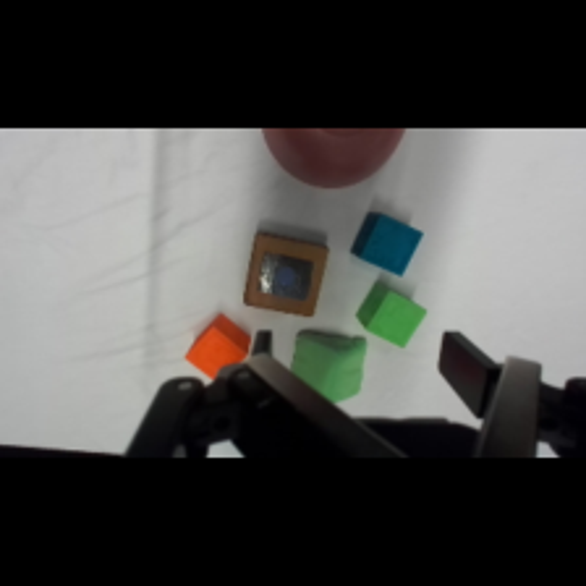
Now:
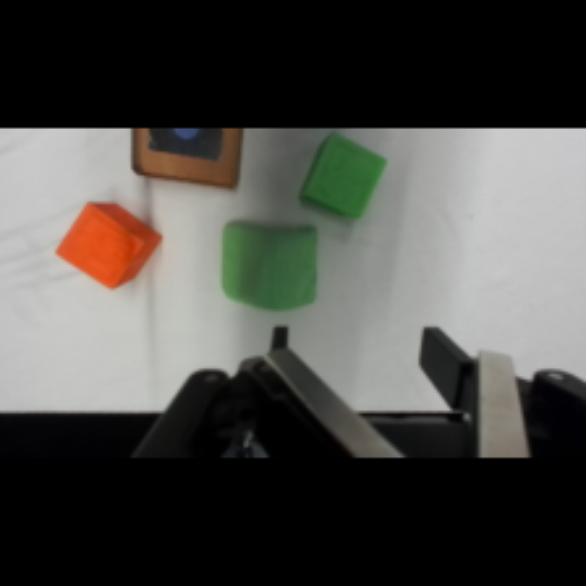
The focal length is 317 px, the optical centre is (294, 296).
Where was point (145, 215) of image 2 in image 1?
[240, 323]
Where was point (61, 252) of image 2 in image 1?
[188, 357]
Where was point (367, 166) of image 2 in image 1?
[412, 313]
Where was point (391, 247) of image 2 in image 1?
[421, 355]
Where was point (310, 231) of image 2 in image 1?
[360, 341]
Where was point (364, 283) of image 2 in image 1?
[398, 380]
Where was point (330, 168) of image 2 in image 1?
[385, 314]
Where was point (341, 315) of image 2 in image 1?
[377, 401]
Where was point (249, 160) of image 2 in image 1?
[322, 290]
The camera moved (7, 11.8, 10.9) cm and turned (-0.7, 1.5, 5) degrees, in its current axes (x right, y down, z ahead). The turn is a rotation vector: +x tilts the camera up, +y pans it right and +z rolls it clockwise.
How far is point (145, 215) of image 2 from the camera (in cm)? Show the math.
Same point in image 1: (240, 323)
Lens distortion: small
Corrected for the turn = (240, 323) rotated by (0.7, -1.5, -5) degrees = (234, 324)
Parallax in y = 324 − 215 = 109 px
Pixels from centre = 324 − 296 = 28 px
Depth = (focal length × move down − pixels from centre × move ahead) / parallax = (317 × 11.8 − 28 × 10.9) / 109 = (3740.6 − 305.2) / 109 = 3435.4 / 109 = 31.5 cm
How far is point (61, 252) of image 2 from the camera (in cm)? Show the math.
Same point in image 1: (188, 357)
Lens distortion: small
Corrected for the turn = (188, 357) rotated by (0.7, -1.5, -5) degrees = (185, 363)
Parallax in x = 185 − 61 = 124 px
Pixels from centre = 185 − 294 = -109 px
Depth = (focal length × move right − pixels from centre × move ahead) / parallax = (317 × 7 − (-109) × 10.9) / 124 = (2219 − (-1188.1)) / 124 = 3407.1 / 124 = 27.5 cm
